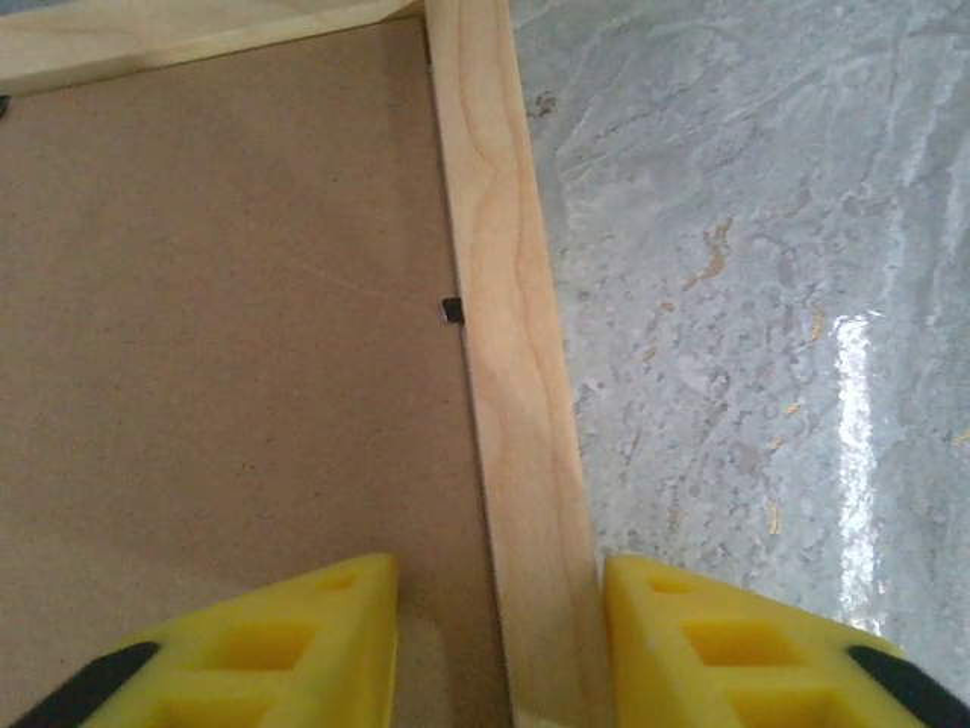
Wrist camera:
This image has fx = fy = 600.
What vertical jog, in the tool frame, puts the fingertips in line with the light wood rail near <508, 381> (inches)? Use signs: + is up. 1.1
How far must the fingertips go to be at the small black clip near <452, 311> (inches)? 1.8
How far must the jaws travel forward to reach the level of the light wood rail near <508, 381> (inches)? 0.6
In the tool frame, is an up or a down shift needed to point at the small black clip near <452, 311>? up
